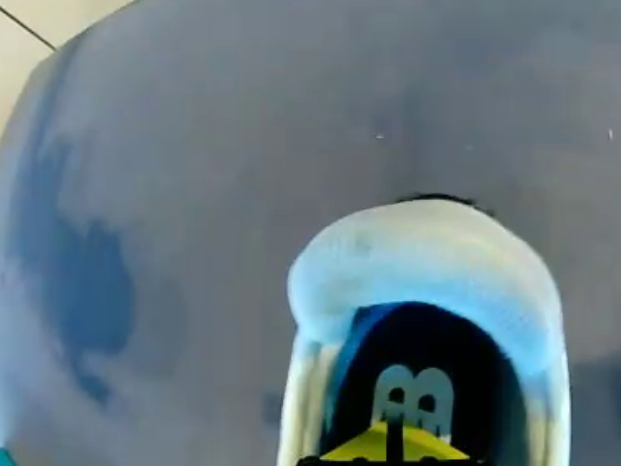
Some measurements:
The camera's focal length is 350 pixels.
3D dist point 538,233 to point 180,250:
7.9 inches
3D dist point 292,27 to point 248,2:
3.0 inches
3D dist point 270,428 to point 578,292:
6.7 inches
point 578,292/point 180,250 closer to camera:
point 578,292
